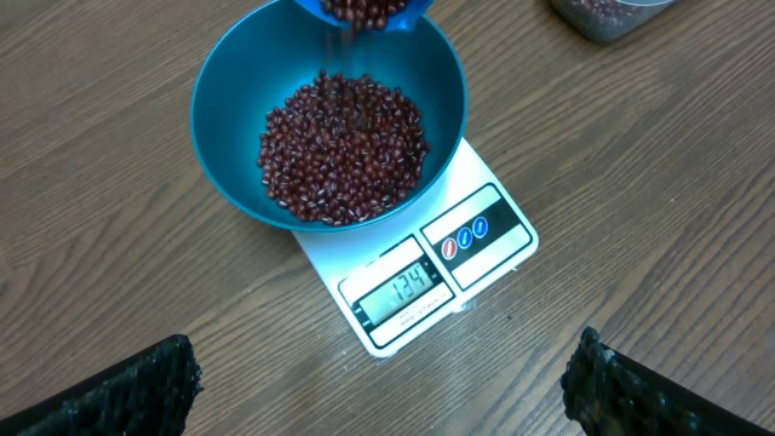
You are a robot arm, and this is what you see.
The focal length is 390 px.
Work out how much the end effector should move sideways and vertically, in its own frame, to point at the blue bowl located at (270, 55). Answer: left by 0.086 meters, up by 0.054 meters
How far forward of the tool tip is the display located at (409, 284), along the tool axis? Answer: 0.168 meters
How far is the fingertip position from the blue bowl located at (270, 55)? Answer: 0.256 meters
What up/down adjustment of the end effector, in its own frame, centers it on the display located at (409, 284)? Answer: down by 0.098 meters
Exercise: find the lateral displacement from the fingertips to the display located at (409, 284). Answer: right by 0.015 meters
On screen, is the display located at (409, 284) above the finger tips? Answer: yes
